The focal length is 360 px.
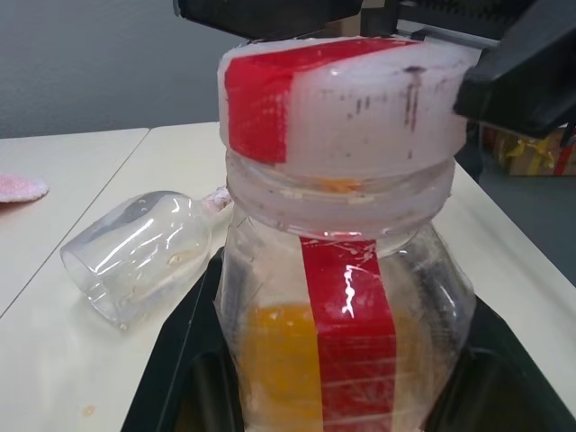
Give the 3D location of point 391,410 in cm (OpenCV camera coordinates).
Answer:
(1.8, 3.3, 6.0)

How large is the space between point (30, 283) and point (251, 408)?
278 millimetres

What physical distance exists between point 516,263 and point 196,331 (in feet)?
0.87

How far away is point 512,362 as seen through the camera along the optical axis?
0.06m

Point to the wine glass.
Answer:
[135,256]

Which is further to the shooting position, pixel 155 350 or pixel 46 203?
pixel 46 203

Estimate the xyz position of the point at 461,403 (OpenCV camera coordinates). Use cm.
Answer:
(3.0, 3.3, 6.2)

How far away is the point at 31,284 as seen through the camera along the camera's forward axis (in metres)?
0.27

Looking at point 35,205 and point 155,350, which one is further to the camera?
point 35,205

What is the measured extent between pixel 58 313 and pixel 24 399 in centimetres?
6.1

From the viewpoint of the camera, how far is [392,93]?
54 millimetres

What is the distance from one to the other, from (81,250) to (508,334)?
21.1cm

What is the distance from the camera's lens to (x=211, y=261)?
0.255 ft

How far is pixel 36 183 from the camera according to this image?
15.46 inches

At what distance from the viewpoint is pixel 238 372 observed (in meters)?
0.06

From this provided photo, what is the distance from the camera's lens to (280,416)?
0.06 meters

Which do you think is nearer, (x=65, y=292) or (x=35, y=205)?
(x=65, y=292)

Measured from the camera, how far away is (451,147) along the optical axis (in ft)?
0.19
